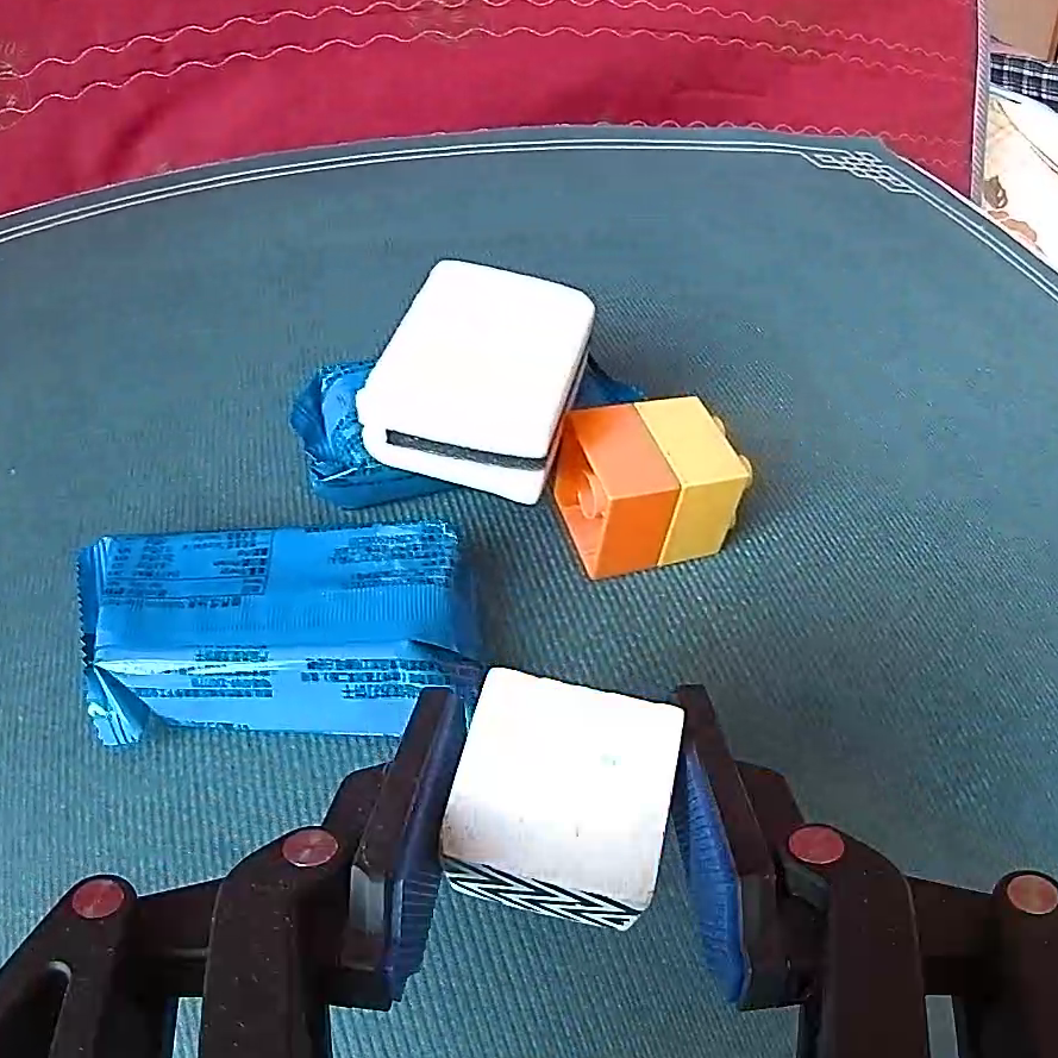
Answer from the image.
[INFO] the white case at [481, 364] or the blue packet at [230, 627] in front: blue packet
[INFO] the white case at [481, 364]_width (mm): 45
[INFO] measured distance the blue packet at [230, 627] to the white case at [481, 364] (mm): 82
